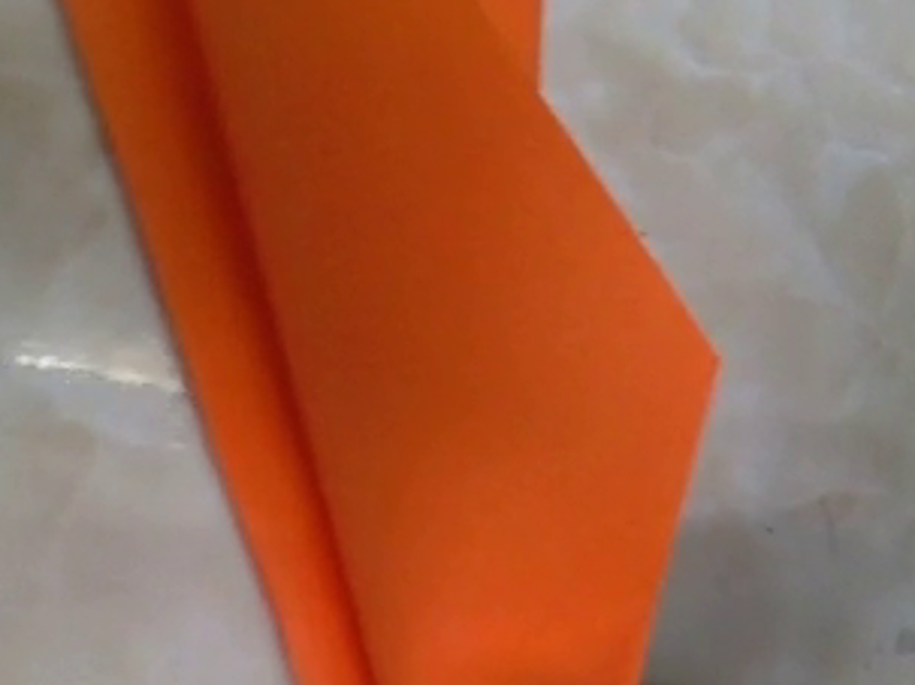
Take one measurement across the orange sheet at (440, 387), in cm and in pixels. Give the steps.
True span ≈ 5.9 cm
Edges: (223, 466), (674, 303)
Span in the image = √((674 − 223)² + (466 − 303)²) = 480 px
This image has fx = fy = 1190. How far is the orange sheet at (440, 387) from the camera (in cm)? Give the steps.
Distance from the camera = focal length × true span / span in the image = 1190 × 5.9 / 480 = 14.6 cm
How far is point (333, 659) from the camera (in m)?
0.163
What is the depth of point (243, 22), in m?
0.131
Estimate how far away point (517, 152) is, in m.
0.134
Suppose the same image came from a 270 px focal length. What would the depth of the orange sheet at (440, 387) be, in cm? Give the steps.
Distance from the camera = focal length × true span / span in the image = 270 × 5.9 / 480 = 3.3 cm
